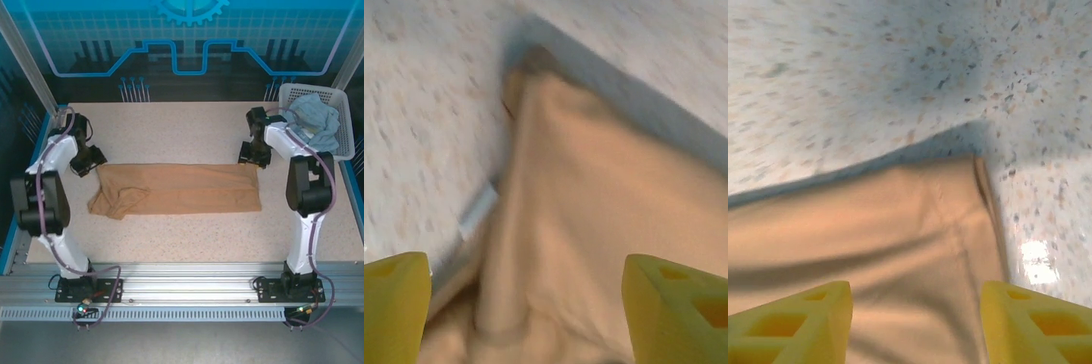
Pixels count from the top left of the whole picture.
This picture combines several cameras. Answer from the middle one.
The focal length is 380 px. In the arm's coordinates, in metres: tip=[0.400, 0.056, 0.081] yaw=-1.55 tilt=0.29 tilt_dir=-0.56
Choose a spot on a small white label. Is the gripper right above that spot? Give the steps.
Small white label: pixel (477, 213)
Going straight down, the gripper lands at: (499, 177)
Offset right in the picture ≈ -0.009 m
Offset up in the picture ≈ -0.016 m
Picture right, in the arm's axes = (cos(yaw), sin(yaw)) = (cos(-1.55), sin(-1.55)) = (0.021, -1.000)
Picture up, in the arm's axes = (-sin(yaw), cos(yaw)) = (1.000, 0.021)
Move = offset right · picture right + offset up · picture up = -0.009 · (0.021, -1.000) + (-0.016) · (1.000, 0.021) = (-0.016, 0.009) m
Target = tip + move = (0.400, 0.056) + (-0.016, 0.009) = (0.384, 0.065) m
Length of the move = √((-0.016)² + 0.009²) = 0.018 m
Lined up (within 0.02 m)? 0.018 < 0.02, so yes
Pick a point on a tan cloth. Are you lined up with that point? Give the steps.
Tan cloth: pixel (618, 213)
Going straight down, the gripper lands at: (499, 177)
Offset right in the picture ≈ 0.055 m
Offset up in the picture ≈ -0.020 m
Picture right, in the arm's axes = (cos(yaw), sin(yaw)) = (cos(-1.55), sin(-1.55)) = (0.021, -1.000)
Picture up, in the arm's axes = (-sin(yaw), cos(yaw)) = (1.000, 0.021)
Move = offset right · picture right + offset up · picture up = 0.055 · (0.021, -1.000) + (-0.020) · (1.000, 0.021) = (-0.019, -0.055) m
Target = tip + move = (0.400, 0.056) + (-0.019, -0.055) = (0.381, 0.001) m
Length of the move = √((-0.019)² + (-0.055)²) = 0.058 m
Lined up (within 0.02 m)? 0.058 ≥ 0.02, so no
